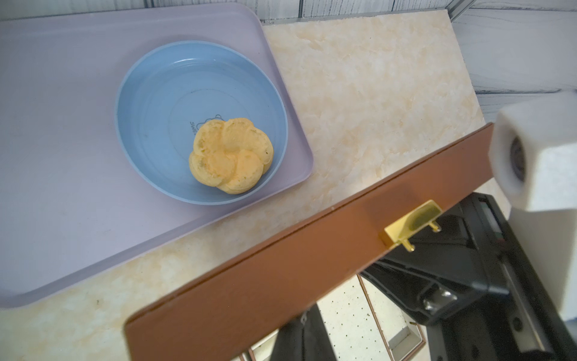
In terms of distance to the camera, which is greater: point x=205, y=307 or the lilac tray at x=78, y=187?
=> The lilac tray at x=78, y=187.
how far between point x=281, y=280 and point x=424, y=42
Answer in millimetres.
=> 578 mm.
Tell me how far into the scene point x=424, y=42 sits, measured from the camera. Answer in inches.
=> 17.6 in.
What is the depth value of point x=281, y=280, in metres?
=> 0.079 m.
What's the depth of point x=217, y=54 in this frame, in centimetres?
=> 26.7 cm.
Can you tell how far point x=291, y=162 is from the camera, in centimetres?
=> 30.7 cm.
